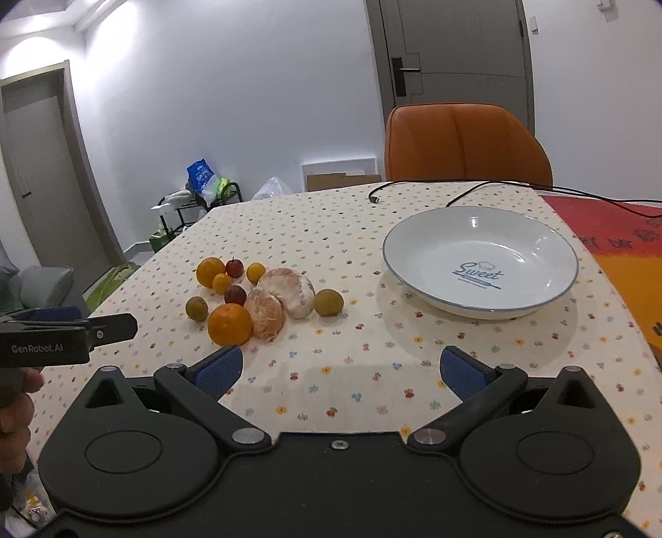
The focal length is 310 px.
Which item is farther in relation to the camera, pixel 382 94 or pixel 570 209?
pixel 382 94

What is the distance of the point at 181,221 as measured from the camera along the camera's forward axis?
217.7cm

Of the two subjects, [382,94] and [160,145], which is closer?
[382,94]

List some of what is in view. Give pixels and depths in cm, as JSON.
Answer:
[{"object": "empty white plate", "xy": [480, 257], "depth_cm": 32.9}]

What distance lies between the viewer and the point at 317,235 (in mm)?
451

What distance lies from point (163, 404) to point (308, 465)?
2.12 inches

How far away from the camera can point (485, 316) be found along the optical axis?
8.97 inches

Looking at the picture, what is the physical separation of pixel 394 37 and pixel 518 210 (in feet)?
4.759

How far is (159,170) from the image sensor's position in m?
1.997

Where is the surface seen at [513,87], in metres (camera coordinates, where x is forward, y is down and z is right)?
(1.290, -1.040, 0.961)

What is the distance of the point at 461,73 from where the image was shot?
4.356 ft

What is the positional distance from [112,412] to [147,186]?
265.6 centimetres

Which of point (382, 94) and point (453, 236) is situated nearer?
point (453, 236)

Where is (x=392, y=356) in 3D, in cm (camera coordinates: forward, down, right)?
(24.1, 6.7, 4.1)

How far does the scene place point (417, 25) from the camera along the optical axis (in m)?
1.226

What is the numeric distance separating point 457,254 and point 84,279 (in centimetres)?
295.8

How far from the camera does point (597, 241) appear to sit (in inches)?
13.10

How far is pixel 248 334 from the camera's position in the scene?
10.76 inches
